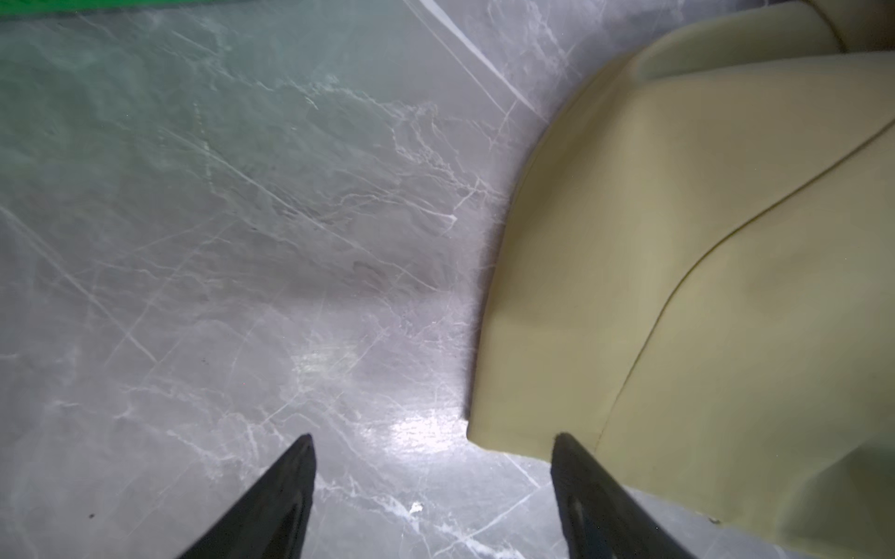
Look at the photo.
Determine whether the olive cloth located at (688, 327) is positioned to the right of the gripper in the frame.
Answer:
yes
distance from camera to the olive cloth?
Answer:
15.1 centimetres
